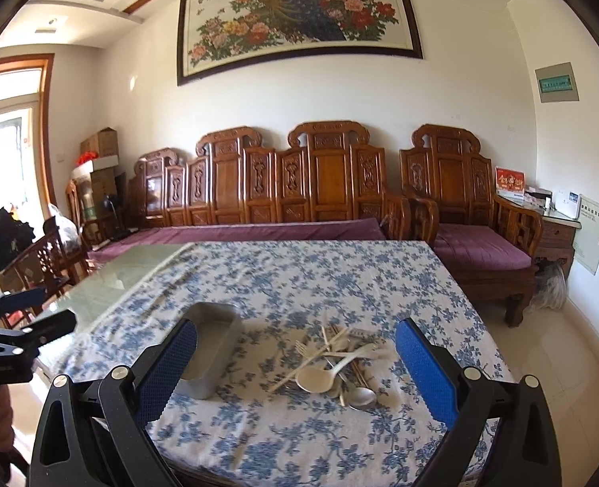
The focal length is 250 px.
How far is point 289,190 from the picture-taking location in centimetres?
156.4

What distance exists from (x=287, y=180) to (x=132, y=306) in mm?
1217

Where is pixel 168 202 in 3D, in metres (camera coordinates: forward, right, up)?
(1.752, -1.045, 0.336)

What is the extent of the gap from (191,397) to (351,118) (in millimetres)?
1627

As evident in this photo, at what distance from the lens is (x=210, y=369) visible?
1.093 ft

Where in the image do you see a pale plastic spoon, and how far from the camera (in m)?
(318, 378), 0.354 m

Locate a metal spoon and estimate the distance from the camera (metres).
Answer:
(361, 397), 0.310 metres

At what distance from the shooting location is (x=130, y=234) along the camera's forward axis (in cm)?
167.8

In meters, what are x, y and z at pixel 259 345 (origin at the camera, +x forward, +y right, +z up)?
(0.445, -0.077, -0.199)

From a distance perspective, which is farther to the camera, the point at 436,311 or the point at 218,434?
the point at 436,311

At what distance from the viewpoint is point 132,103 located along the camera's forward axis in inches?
62.71

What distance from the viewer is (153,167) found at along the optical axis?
1.736 meters

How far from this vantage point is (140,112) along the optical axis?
63.65 inches

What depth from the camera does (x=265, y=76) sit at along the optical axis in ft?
4.622

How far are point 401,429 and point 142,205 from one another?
224.7cm

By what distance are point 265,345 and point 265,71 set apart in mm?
1697

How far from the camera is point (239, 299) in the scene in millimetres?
600

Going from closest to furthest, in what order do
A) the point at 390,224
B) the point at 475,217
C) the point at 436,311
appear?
the point at 436,311 → the point at 390,224 → the point at 475,217

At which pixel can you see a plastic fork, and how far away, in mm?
(304, 349), 429 mm

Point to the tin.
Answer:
(214,343)

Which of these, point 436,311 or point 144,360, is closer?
point 144,360
